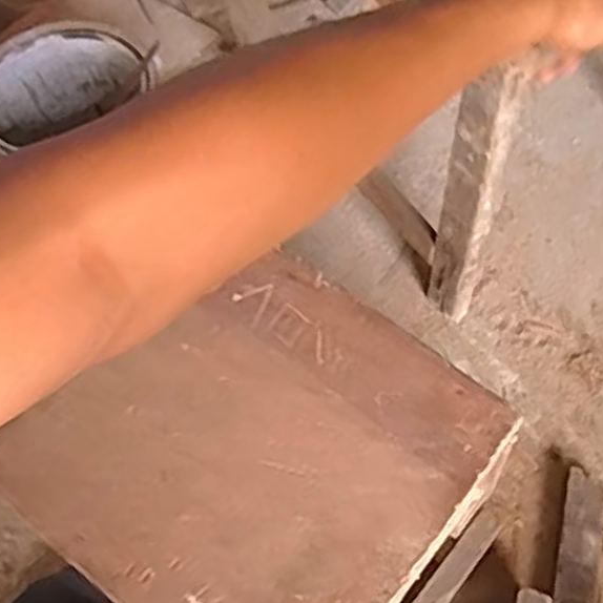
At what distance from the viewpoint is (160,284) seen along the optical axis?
0.885 feet

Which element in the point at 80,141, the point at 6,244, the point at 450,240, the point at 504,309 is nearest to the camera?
the point at 6,244

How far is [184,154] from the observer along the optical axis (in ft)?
0.87

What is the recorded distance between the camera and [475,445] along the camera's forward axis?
45.9 centimetres

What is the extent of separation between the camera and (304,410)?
483 mm

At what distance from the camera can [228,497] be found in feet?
1.53

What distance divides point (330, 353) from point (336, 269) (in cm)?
28.1

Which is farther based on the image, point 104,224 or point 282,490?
point 282,490

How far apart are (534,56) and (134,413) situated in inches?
12.34

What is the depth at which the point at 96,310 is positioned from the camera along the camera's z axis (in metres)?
0.25

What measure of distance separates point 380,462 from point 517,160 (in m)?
0.45

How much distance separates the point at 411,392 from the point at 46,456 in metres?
0.21

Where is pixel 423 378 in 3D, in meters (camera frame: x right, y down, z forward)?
(0.077, 0.048, 0.483)

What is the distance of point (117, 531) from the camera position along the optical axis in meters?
0.46

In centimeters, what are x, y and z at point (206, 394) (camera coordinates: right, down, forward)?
(-5.5, 5.7, 49.4)

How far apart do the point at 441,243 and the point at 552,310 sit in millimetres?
159

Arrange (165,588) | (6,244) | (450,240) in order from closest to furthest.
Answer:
(6,244) → (165,588) → (450,240)

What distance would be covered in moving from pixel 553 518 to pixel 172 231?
19.34 inches

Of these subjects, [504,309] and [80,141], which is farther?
[504,309]

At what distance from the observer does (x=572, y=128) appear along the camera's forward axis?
808mm

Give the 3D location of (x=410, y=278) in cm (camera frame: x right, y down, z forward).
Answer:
(10.7, -2.1, 75.4)

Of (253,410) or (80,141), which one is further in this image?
(253,410)

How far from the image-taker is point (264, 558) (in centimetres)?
44.7
